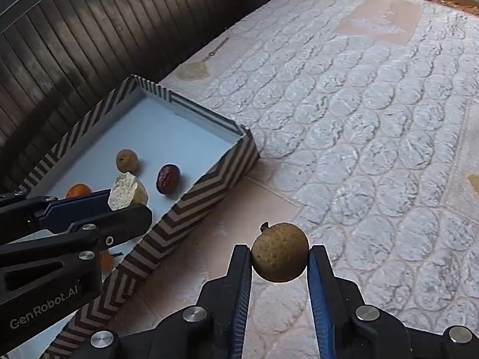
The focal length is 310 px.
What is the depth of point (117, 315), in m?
0.21
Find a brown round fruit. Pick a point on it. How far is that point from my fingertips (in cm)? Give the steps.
Where the fingertips would meet: at (275, 262), depth ≈ 12.9 cm
Brown round fruit: at (280, 250), depth ≈ 11.4 cm
Forward = object depth - fingertip depth = 11.4 - 12.9 = -1.5 cm
Right of the fingertips ≈ 0.2 cm
Down from the fingertips ≈ -0.9 cm
Distance = √(forward² + right² + down²) = √((-1.5)² + 0.2² + (-0.9)²) = 1.8 cm
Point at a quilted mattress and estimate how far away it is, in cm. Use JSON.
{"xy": [451, 186], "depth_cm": 21.1}
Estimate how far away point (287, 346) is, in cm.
17.3
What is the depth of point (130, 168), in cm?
28.2
